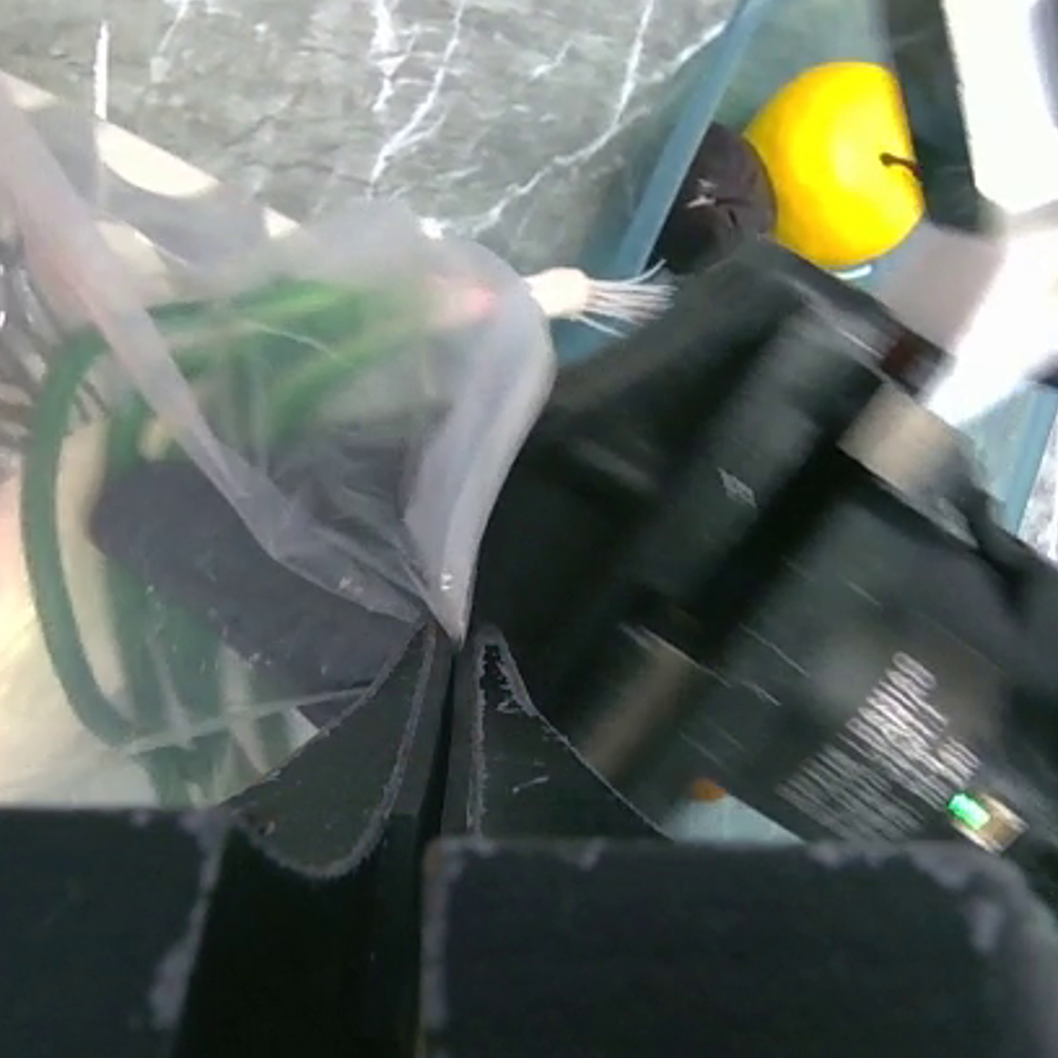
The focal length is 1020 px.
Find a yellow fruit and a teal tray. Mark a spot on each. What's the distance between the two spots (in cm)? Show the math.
Yellow fruit: at (833, 141), depth ≈ 38.6 cm
Teal tray: at (805, 14), depth ≈ 38.2 cm
Difference across the image ≈ 4.9 cm
Depth difference = 38.6 - 38.2 = 0.4 cm
Straight-line distance = √(difference across the image² + depth difference²) = √(4.9² + 0.4²) = 4.9 cm
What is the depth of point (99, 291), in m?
0.29
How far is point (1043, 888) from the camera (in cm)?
15.0
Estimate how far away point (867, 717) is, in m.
0.14
